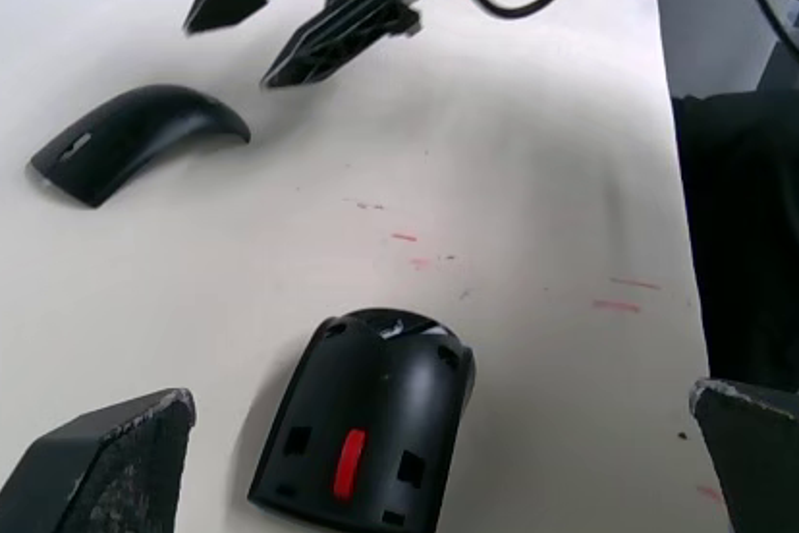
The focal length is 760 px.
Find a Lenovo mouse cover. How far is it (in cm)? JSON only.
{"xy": [358, 454], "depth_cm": 22.9}
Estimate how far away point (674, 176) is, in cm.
42.2
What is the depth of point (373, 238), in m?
0.360
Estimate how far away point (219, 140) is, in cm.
42.1
